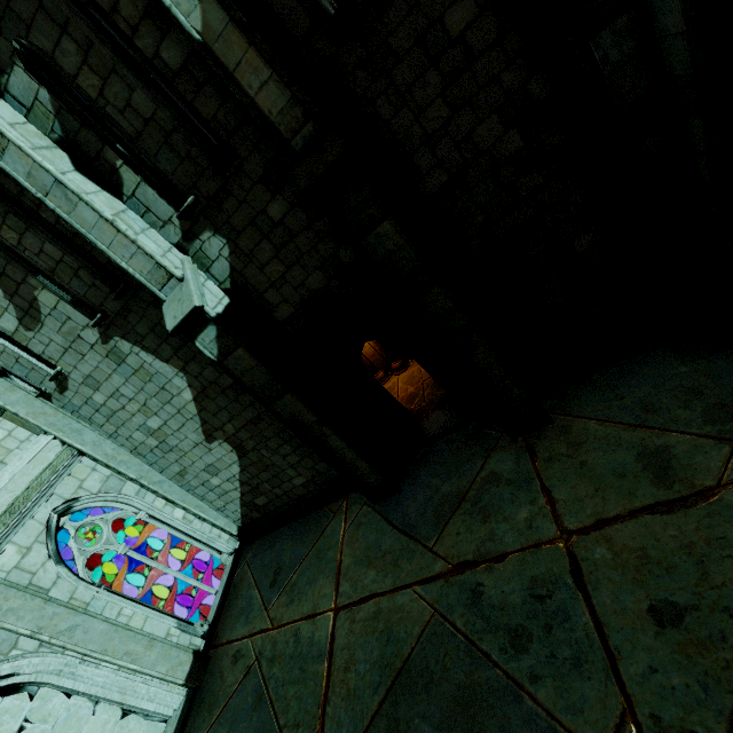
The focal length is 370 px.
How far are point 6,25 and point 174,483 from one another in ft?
29.0

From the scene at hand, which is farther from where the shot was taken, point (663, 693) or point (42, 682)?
point (42, 682)

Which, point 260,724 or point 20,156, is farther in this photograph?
point 260,724

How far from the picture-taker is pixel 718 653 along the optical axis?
337 cm

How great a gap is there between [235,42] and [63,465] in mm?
8663

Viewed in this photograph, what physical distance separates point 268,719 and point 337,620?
72.0 inches

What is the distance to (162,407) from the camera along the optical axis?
26.6 feet

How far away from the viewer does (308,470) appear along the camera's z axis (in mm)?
8688

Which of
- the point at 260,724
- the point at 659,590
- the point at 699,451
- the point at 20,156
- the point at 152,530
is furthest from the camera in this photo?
the point at 152,530

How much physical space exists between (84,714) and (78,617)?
1712mm

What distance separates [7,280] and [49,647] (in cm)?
669

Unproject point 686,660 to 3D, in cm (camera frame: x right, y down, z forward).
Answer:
(303, 278, 347)

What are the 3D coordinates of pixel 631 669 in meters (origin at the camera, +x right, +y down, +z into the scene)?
(2.66, 3.04, 3.67)

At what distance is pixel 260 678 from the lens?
6.80 m

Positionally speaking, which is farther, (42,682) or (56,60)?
(42,682)

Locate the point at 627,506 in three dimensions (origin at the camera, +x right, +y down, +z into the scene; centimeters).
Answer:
(329, 177, 462)

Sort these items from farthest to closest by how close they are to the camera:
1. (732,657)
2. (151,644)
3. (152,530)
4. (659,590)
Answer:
(152,530) → (151,644) → (659,590) → (732,657)

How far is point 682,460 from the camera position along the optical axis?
4539 millimetres

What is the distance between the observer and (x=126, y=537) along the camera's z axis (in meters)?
8.72

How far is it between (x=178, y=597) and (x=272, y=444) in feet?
14.9

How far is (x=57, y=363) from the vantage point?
7.70m

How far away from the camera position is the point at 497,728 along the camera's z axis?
13.3 ft

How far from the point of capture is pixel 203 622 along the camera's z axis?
8.75 metres
